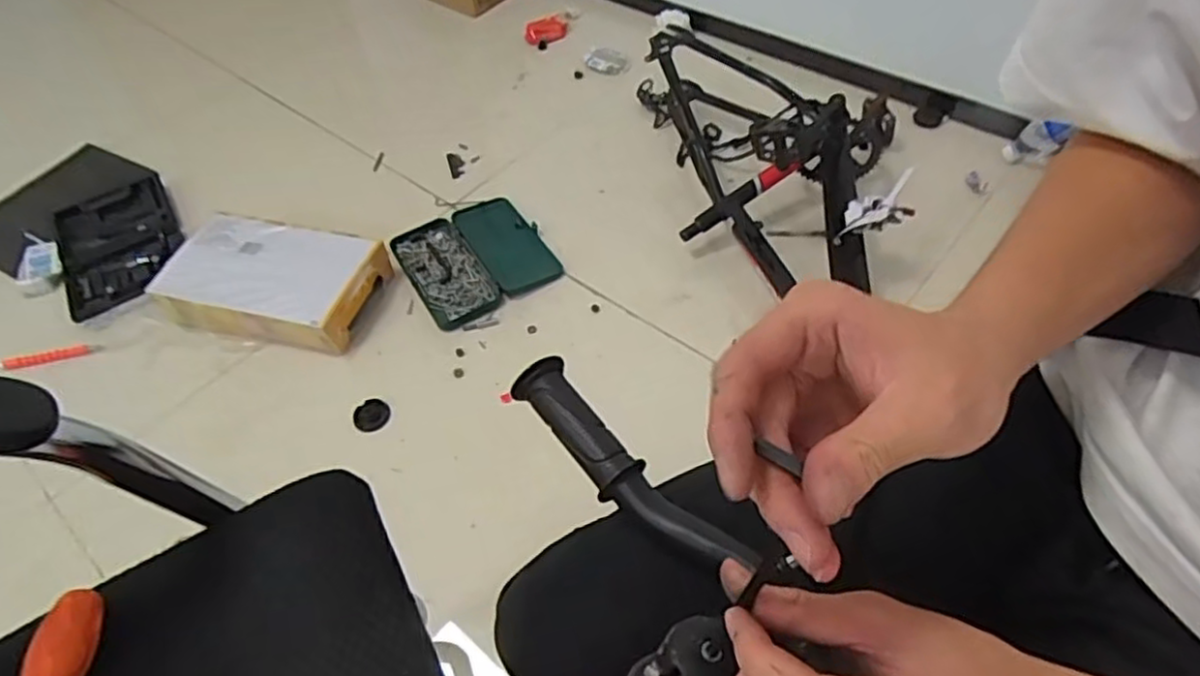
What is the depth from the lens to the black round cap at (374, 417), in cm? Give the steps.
Edges: (352, 415), (391, 415)
Actual size across the line of sight ≈ 6.0 cm
Size in the image = 391 - 352 = 39 px
Focal length ≈ 700 px
Distance from the camera = focal length * actual size / size in the image = 700 * 6.0 / 39 = 107.7 cm
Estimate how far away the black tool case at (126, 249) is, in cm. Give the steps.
Edges: (63, 271), (180, 225)
Actual size across the line of sight ≈ 23.8 cm
Size in the image = sqrt((180 - 63)^2 + (271 - 225)^2) = 126 px
Distance from the camera = focal length * actual size / size in the image = 700 * 23.8 / 126 = 132.2 cm
